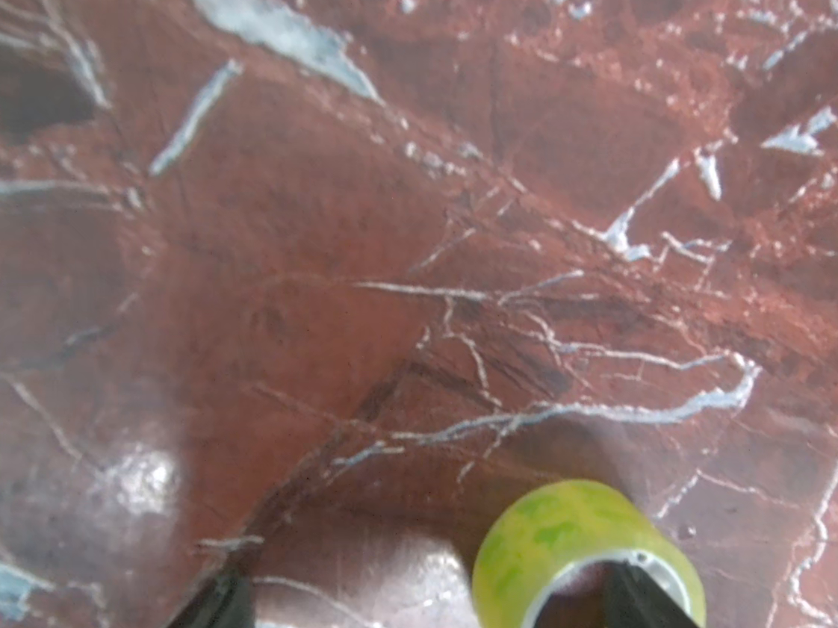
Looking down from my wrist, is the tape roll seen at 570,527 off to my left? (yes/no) no
